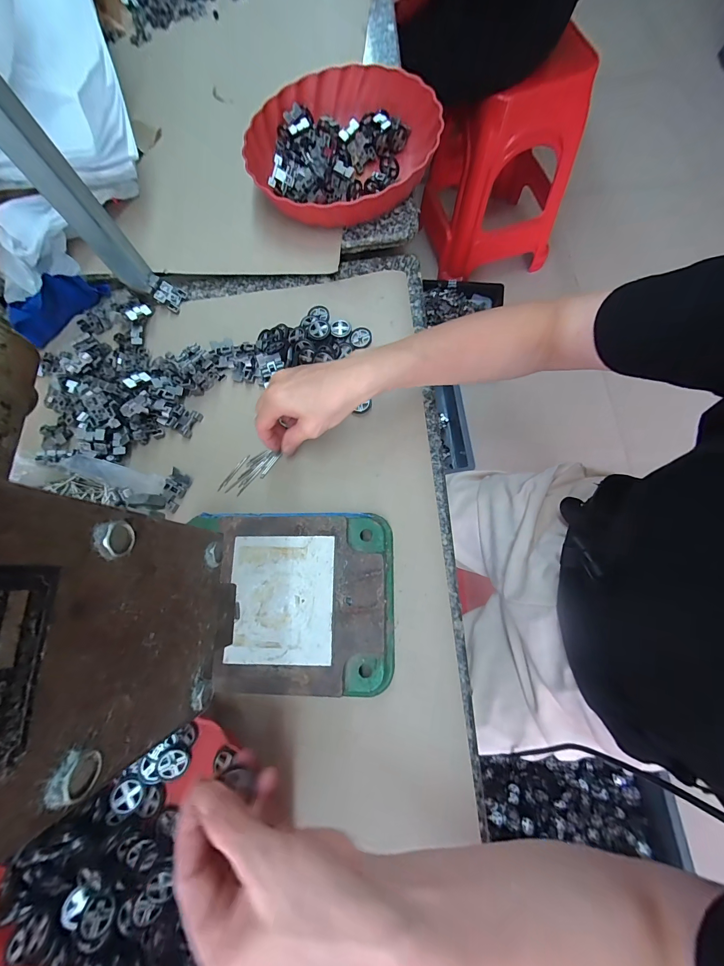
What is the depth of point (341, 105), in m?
0.41
